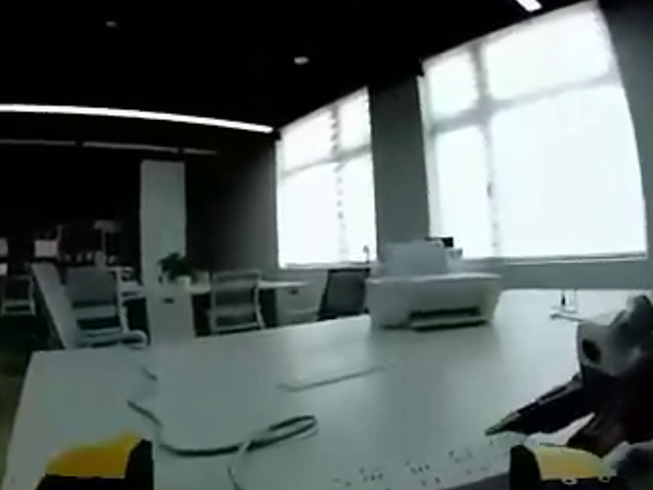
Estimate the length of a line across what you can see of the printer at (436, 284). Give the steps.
Physical size ≈ 44.2 cm
Endpoints: (367, 284), (499, 284)
Apparent size = 499 − 367 = 132 px
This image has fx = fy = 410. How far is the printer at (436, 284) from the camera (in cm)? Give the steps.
Distance = focal length × physical size ÷ apparent size = 410 × 44.2 ÷ 132 = 137.3 cm
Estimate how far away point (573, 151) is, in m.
2.373
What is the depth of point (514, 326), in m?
1.190
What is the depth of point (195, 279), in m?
3.820
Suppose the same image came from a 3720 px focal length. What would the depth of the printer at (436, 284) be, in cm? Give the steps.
Distance = focal length × physical size ÷ apparent size = 3720 × 44.2 ÷ 132 = 1245.6 cm
